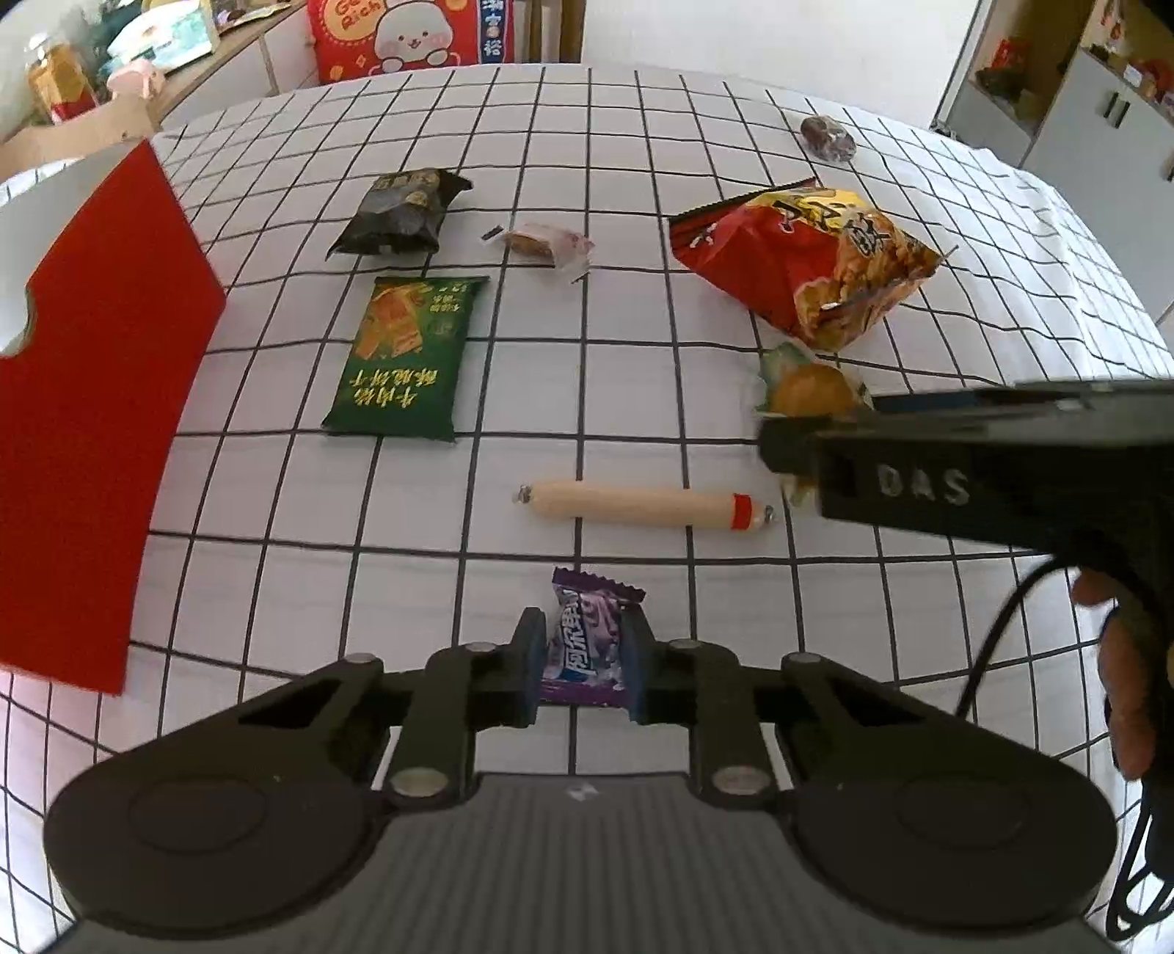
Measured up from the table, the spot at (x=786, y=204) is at 5.3 cm.
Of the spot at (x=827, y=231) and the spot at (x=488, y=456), the spot at (x=488, y=456) is lower.
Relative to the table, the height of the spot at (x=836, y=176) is 0.0 cm.
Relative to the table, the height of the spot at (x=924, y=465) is 10.4 cm.
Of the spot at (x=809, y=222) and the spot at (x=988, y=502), the spot at (x=988, y=502) is higher.
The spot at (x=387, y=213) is 2.7 cm above the table.
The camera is 17.3 cm above the table.
